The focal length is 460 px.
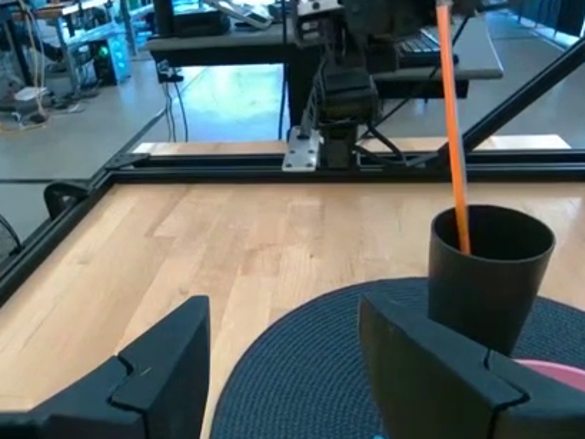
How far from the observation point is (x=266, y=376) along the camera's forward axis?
1.283 ft

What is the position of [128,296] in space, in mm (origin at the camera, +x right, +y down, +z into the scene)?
(-181, 85, 490)

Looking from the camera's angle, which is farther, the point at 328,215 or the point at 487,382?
the point at 328,215

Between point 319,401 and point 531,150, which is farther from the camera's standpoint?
point 531,150

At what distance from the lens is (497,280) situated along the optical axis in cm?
30.9

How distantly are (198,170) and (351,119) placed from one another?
0.813 feet

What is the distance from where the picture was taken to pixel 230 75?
4358 mm

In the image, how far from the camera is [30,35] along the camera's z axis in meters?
4.051

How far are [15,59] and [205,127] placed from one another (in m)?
2.525

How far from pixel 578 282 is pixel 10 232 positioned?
1.665 m

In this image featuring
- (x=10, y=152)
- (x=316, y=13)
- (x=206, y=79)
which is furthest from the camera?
(x=206, y=79)

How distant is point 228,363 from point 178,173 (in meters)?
0.403

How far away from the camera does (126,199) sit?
69.0 centimetres

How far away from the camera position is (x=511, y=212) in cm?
35.9

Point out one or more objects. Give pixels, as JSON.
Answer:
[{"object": "orange utensil", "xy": [449, 126]}]

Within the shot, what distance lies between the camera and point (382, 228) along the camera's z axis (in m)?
0.596

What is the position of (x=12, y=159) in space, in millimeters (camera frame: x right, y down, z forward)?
(-2063, -445, 3192)

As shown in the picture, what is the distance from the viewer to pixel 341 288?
1.615 ft
